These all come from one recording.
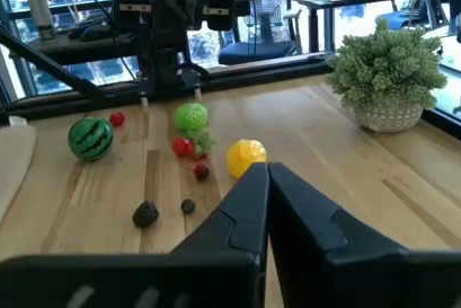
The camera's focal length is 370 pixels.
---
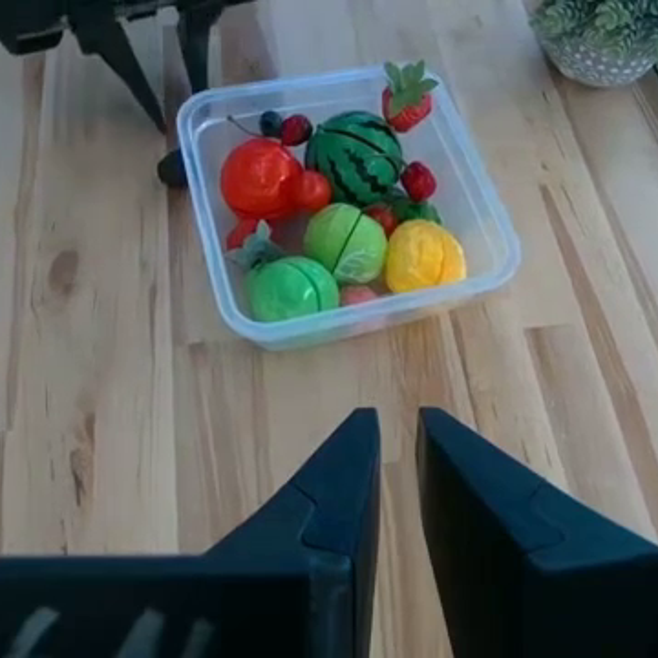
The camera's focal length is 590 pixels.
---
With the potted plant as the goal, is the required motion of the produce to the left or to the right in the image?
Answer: Right.
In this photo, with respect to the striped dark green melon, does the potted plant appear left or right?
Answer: Right.
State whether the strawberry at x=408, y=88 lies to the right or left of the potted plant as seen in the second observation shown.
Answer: Left.
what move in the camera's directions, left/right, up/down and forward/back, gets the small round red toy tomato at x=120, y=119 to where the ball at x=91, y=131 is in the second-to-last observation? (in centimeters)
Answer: 0.0 cm left; 1.6 cm down; 13.0 cm back.
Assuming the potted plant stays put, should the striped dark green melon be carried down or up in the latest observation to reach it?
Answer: Up.
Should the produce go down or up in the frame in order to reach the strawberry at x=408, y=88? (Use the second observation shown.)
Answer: Up.
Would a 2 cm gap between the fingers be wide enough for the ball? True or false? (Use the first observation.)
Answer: False.
